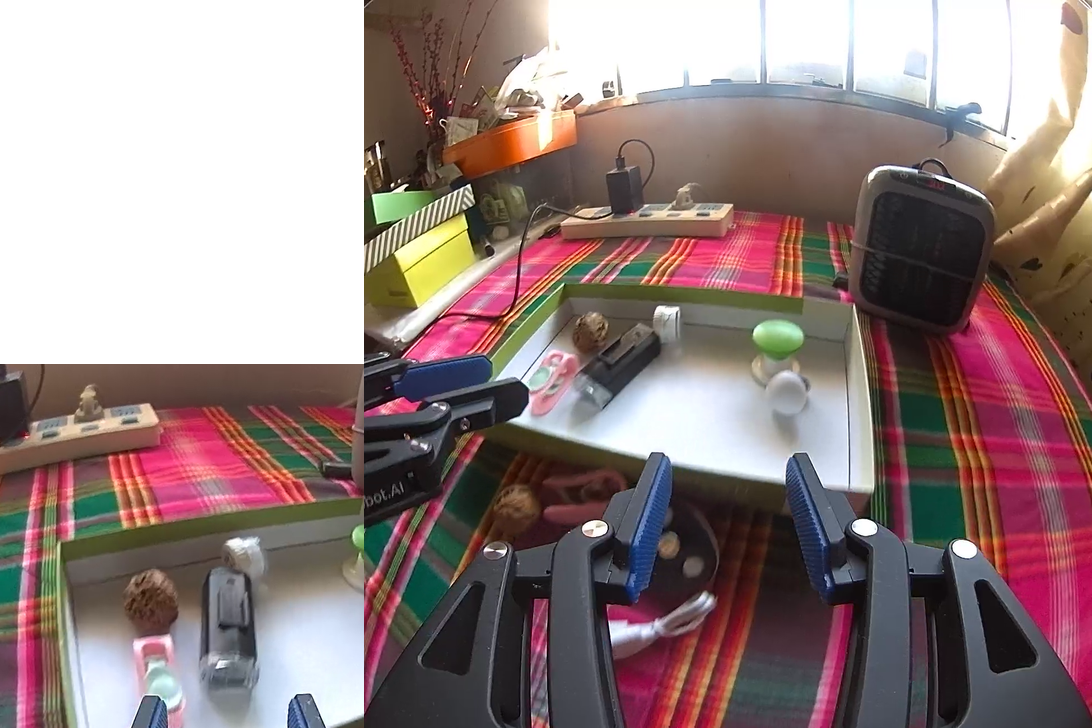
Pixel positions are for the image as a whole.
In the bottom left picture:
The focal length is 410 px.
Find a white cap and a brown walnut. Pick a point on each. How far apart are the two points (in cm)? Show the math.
White cap: pixel (244, 553), depth ~ 22.8 cm
Brown walnut: pixel (150, 599), depth ~ 20.2 cm
Gap in the image plane ~ 5.5 cm
Depth gap = 22.8 - 20.2 = 2.6 cm
Total distance = sqrt(gap in the image plane**2 + depth gap**2) = sqrt(5.5**2 + 2.6**2) = 6.1 cm
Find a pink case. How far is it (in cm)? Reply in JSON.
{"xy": [160, 676], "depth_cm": 17.1}
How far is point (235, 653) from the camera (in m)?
0.18
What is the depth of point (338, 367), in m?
0.54
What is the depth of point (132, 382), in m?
0.50
